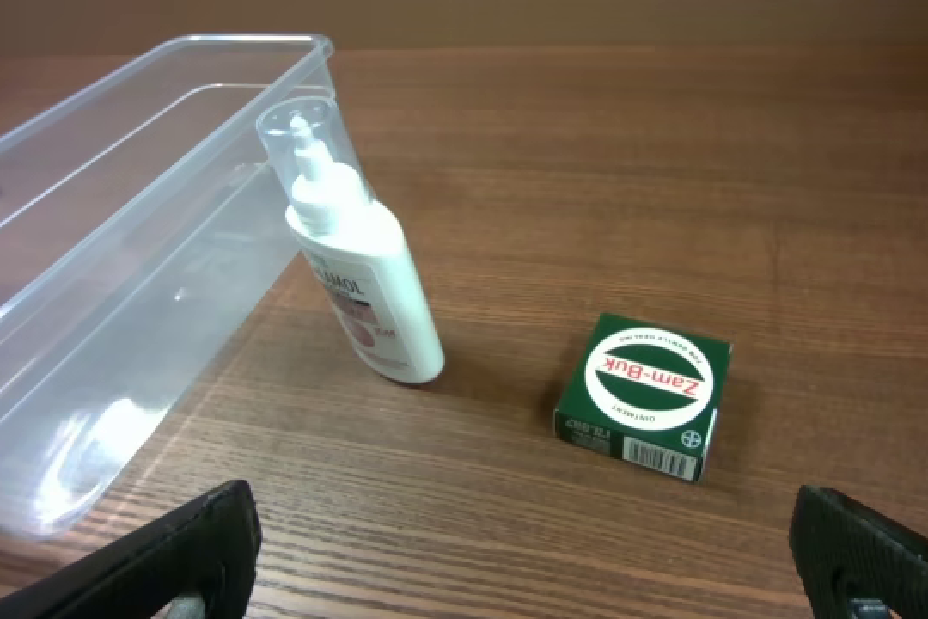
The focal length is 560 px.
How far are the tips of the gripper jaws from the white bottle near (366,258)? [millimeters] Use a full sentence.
The straight-line distance between the gripper tips and the white bottle near (366,258) is 153mm.
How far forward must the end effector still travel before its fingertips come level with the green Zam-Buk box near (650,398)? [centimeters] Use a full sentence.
The gripper's remaining advance to be level with the green Zam-Buk box near (650,398) is 13.2cm.
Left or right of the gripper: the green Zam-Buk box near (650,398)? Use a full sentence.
With respect to the fingers, the green Zam-Buk box near (650,398) is located on the right.
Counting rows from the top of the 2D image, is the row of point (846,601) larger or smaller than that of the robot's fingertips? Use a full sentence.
The row number is larger for point (846,601).
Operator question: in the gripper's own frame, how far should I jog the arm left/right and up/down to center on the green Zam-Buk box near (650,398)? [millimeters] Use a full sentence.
The sideways and vertical offset from the gripper's axis to the green Zam-Buk box near (650,398) is 47mm right and 65mm down.
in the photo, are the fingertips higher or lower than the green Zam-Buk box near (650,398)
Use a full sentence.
The fingertips are lower in the photo.
